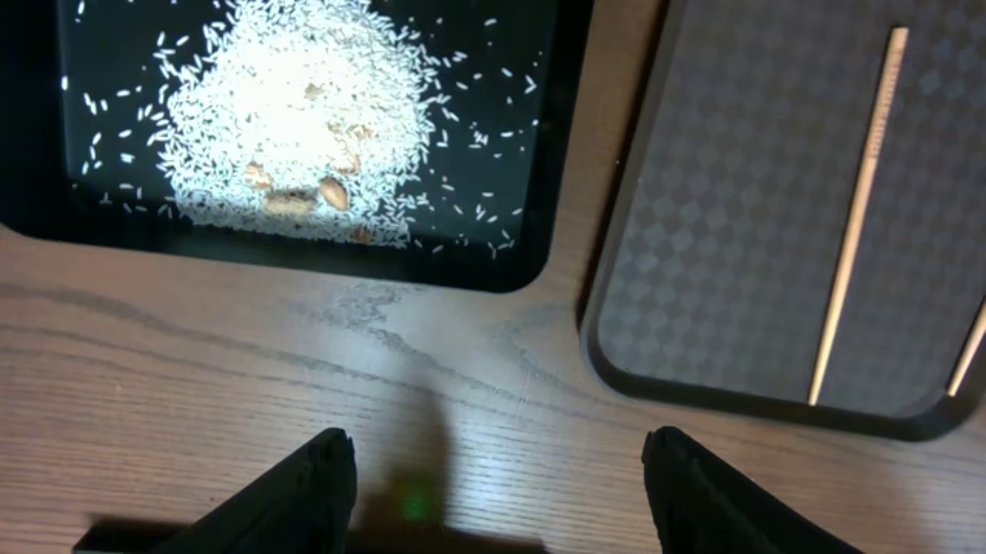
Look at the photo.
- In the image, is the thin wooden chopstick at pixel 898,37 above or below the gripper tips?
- In the image, the thin wooden chopstick at pixel 898,37 is above the gripper tips.
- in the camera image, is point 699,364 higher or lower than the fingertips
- In the camera image, point 699,364 appears higher than the fingertips.
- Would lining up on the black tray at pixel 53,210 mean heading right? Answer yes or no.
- No
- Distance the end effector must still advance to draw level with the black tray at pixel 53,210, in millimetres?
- For the fingertips to be even with the black tray at pixel 53,210, the arm must advance 174 mm.
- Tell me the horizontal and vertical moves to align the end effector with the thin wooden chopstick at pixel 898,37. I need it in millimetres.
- Lining the jaws up with the thin wooden chopstick at pixel 898,37 requires a translation of 238 mm to the right and 71 mm up.
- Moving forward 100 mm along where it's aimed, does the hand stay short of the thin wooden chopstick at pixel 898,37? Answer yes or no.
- Yes
